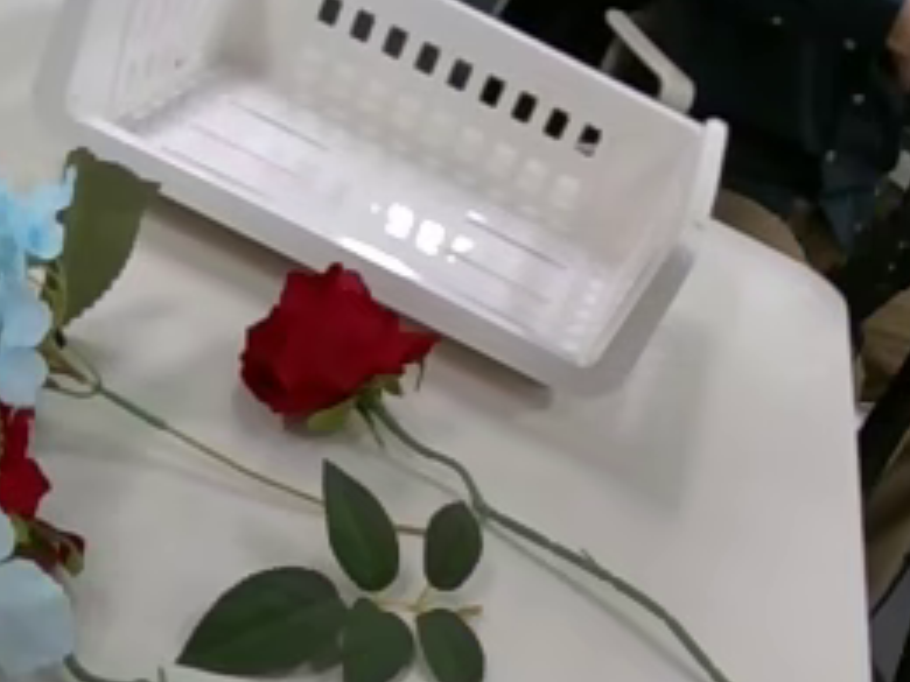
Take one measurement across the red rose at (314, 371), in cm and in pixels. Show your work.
Actual size ≈ 7.2 cm
Opposite edges: (282, 413), (372, 297)
Size in the image = √((372 − 282)² + (413 − 297)²) = 147 px
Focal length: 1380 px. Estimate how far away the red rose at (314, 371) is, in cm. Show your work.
Depth = focal length × actual size ÷ size in the image = 1380 × 7.2 ÷ 147 = 67.6 cm
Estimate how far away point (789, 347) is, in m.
1.003
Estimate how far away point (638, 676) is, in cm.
63.2
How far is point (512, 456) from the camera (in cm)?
73.3
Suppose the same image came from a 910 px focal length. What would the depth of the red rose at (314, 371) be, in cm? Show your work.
Depth = focal length × actual size ÷ size in the image = 910 × 7.2 ÷ 147 = 44.6 cm
